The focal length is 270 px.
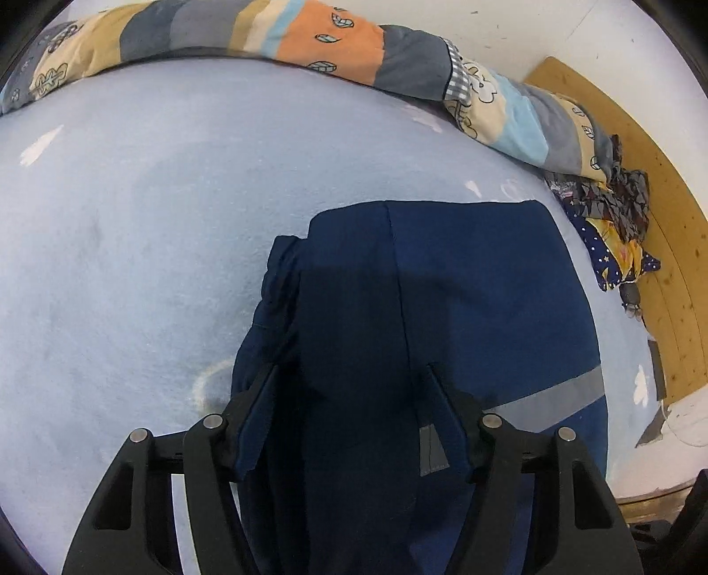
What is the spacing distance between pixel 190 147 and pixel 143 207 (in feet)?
0.26

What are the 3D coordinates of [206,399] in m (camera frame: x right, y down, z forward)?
(-0.071, 0.051, 0.113)

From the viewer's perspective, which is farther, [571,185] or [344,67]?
[571,185]

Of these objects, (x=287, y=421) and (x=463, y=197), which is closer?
(x=287, y=421)

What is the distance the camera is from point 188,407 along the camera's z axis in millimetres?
108

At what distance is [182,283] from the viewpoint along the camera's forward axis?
0.13 m

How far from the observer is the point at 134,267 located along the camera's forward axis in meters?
0.12

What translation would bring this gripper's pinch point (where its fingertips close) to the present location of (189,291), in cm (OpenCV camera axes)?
(-9.1, -3.7, 0.3)

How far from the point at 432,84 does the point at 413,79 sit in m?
0.03

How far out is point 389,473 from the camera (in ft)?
0.38

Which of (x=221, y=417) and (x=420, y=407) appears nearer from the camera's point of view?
(x=221, y=417)

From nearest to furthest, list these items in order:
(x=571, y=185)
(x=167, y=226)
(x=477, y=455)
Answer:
(x=477, y=455), (x=167, y=226), (x=571, y=185)

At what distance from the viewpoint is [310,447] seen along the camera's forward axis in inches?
4.60

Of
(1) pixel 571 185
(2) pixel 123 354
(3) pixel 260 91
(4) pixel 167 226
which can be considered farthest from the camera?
(1) pixel 571 185

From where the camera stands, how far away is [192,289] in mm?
135

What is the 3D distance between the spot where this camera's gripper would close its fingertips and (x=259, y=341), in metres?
0.05

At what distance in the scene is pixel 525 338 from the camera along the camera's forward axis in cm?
15.5

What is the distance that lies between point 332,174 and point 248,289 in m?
0.13

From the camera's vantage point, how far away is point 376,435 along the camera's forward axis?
122 millimetres

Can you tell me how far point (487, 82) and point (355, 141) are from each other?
0.40 meters

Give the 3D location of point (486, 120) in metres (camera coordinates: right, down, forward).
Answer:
(0.261, -0.339, 0.401)

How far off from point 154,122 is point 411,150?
1.009 ft

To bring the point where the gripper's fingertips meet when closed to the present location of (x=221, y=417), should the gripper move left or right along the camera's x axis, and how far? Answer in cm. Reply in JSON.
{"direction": "left", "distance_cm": 4.3}

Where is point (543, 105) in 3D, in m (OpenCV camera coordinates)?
(0.461, -0.459, 0.409)

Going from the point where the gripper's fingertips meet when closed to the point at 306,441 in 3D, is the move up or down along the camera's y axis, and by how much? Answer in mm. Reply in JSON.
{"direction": "down", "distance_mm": 36}

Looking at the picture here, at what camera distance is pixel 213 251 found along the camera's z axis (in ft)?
0.49

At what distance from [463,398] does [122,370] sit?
0.528 ft
